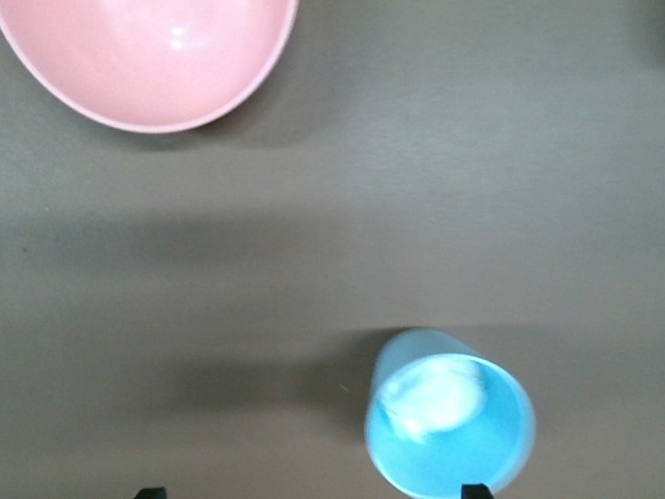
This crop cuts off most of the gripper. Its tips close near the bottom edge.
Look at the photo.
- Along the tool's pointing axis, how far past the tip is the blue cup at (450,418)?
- Approx. 12.3 centimetres
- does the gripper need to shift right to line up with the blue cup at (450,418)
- Yes
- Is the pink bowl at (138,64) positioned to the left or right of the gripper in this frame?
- Left
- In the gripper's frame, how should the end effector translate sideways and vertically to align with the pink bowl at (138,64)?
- Left by 9.5 centimetres, up by 17.3 centimetres
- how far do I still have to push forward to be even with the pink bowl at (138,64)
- Approx. 10.7 centimetres
